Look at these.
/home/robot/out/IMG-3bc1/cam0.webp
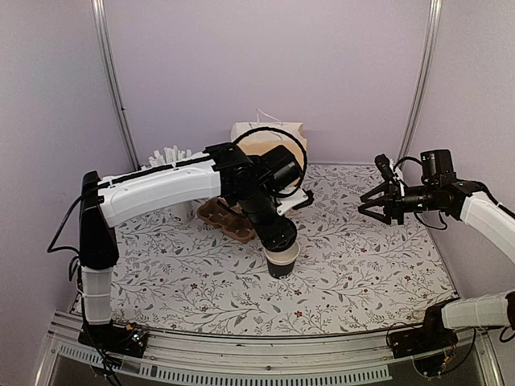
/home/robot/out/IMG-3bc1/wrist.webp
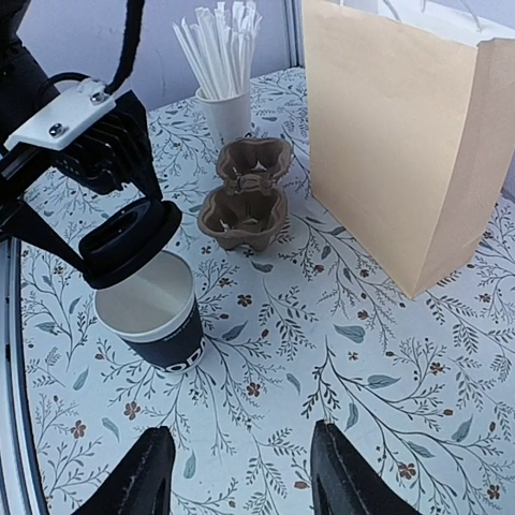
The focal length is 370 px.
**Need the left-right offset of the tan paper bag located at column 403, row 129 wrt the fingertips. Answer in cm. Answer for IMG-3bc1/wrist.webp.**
right by 14.1

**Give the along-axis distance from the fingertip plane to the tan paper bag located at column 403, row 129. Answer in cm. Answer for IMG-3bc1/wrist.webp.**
22.7

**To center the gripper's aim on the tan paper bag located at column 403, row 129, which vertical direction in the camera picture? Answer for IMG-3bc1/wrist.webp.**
up

